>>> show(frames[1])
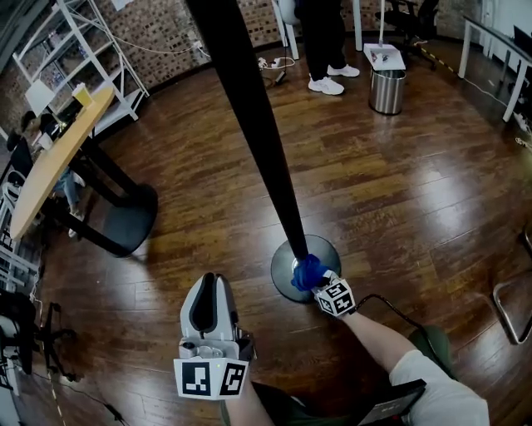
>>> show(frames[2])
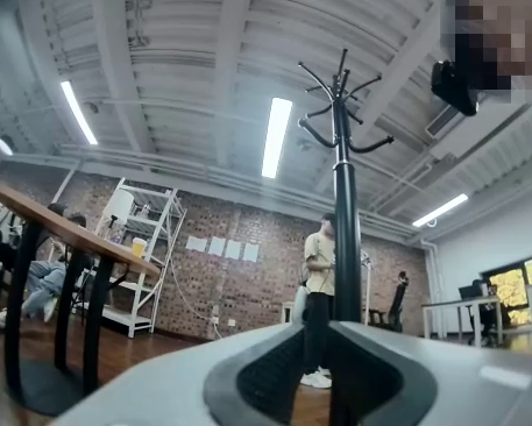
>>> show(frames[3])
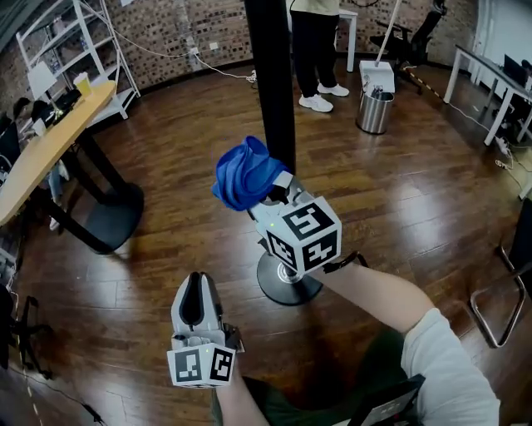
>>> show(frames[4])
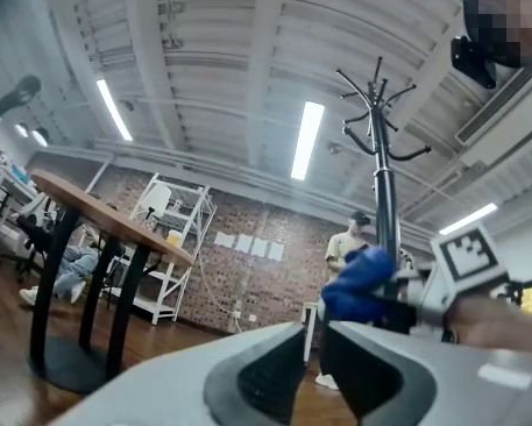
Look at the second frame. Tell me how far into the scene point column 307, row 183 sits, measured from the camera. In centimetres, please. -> 313 cm
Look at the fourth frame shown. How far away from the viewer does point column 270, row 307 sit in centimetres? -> 227 cm
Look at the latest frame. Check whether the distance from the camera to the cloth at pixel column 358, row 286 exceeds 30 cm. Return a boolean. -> false
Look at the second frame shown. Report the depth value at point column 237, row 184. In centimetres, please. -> 291 cm
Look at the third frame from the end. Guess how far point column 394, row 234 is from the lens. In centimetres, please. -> 323 cm
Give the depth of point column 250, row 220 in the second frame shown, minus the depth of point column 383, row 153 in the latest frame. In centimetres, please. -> 251 cm
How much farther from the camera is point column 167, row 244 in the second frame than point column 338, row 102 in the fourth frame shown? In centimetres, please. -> 73 cm
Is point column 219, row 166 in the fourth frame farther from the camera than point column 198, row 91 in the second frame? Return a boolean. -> true
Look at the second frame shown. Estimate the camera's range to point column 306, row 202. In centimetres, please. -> 292 cm
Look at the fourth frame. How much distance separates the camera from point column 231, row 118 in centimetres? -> 252 cm
